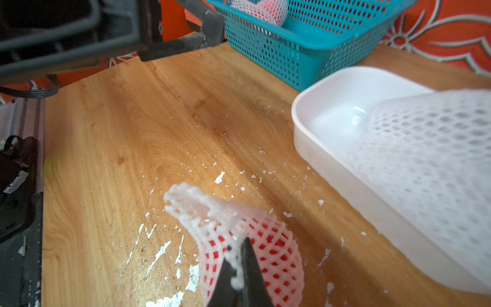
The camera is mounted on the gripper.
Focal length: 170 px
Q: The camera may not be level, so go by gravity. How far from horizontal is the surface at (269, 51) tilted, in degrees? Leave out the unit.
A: 79
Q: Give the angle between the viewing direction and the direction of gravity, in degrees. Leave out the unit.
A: 36
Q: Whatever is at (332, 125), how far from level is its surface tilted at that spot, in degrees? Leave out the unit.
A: 5
